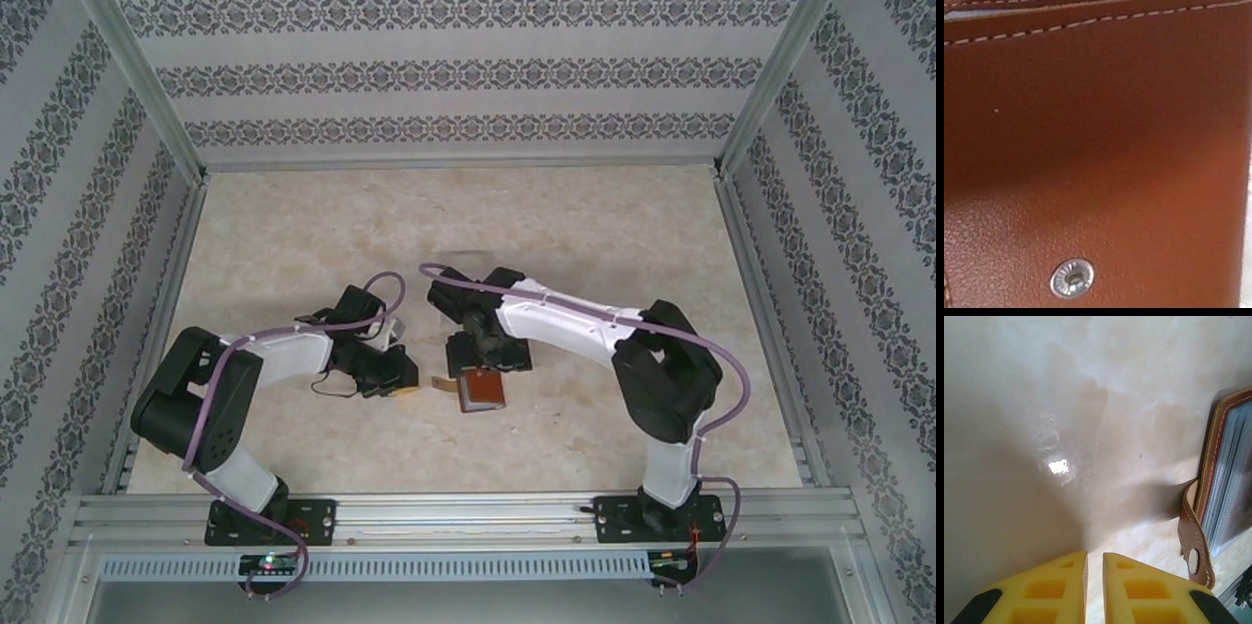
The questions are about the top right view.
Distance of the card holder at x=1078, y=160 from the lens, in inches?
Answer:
3.6
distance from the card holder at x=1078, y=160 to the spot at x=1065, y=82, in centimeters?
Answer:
1.5
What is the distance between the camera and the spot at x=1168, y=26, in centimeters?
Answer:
9.0
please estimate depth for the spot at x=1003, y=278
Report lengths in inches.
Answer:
3.8
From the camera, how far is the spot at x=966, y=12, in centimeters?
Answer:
11.4
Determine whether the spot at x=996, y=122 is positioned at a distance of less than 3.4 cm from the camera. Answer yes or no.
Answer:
no
